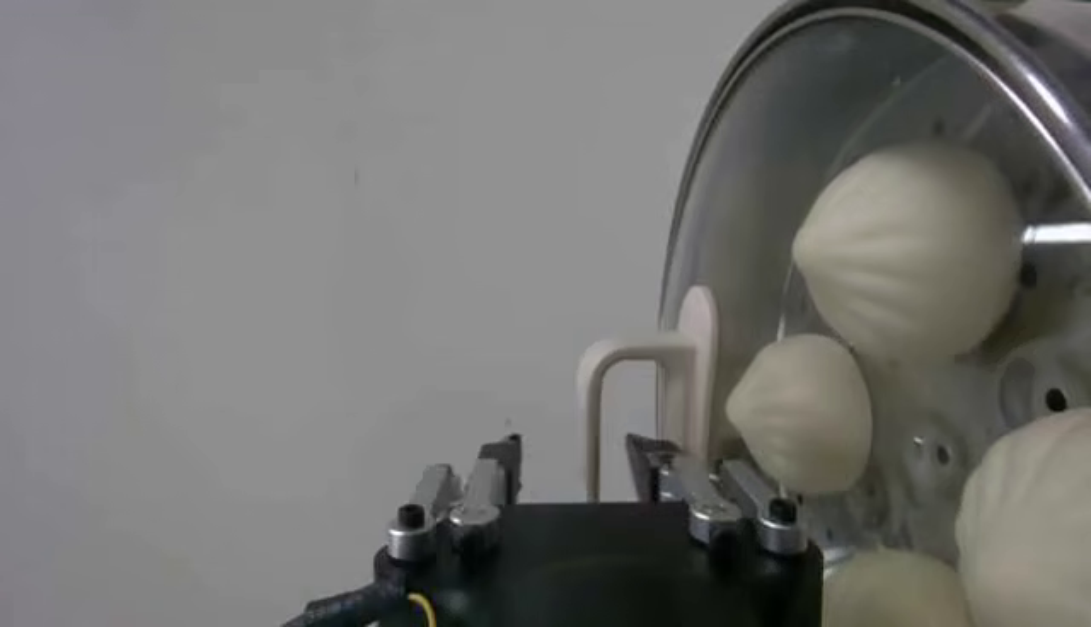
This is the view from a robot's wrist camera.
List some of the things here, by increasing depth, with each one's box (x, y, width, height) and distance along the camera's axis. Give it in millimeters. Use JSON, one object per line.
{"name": "white steamed bun", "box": [956, 409, 135, 218], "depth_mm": 118}
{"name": "white steamed bun", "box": [793, 141, 228, 219], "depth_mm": 179}
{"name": "white steamed bun", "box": [822, 550, 150, 77], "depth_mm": 191}
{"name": "white steamed bun", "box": [726, 334, 145, 160], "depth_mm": 247}

